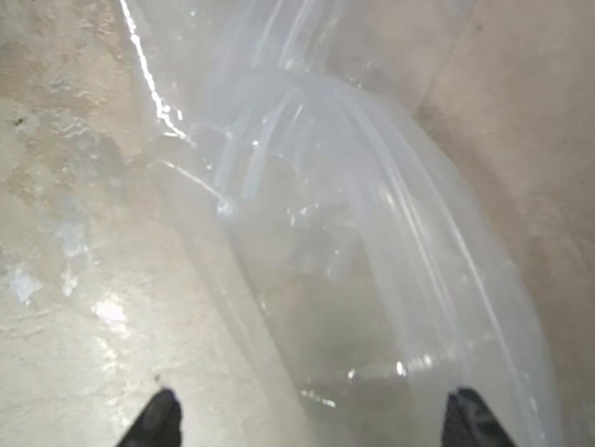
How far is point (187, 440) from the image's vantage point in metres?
0.161

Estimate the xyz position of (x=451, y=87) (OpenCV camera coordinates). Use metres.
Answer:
(0.048, -0.040, 0.168)

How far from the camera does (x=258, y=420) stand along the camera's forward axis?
161 millimetres

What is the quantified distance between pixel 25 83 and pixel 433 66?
0.131 m

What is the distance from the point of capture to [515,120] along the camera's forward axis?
0.543 ft

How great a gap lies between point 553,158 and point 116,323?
13.4 cm

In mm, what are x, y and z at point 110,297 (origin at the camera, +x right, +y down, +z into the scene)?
(-53, 18, 168)

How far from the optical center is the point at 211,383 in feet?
0.534

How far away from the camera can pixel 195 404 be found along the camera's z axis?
163 millimetres

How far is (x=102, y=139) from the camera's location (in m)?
0.175

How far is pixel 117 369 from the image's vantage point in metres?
0.165

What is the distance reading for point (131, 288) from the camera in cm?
16.8

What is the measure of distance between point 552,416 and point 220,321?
91 millimetres

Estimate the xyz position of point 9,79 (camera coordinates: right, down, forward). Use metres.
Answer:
(-0.093, -0.044, 0.180)

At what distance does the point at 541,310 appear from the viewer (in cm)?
15.9
